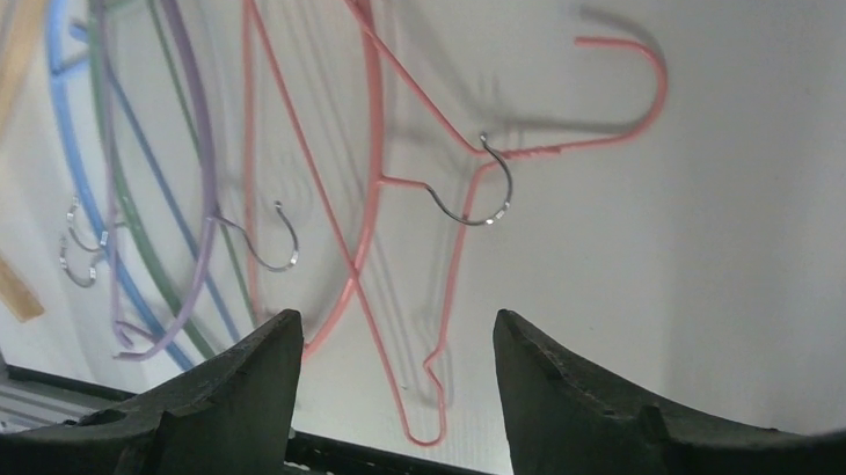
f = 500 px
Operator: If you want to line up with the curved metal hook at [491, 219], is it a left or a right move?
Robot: Right, as far as I can tell.
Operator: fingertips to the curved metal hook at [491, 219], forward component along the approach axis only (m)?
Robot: Around 0.137 m forward.
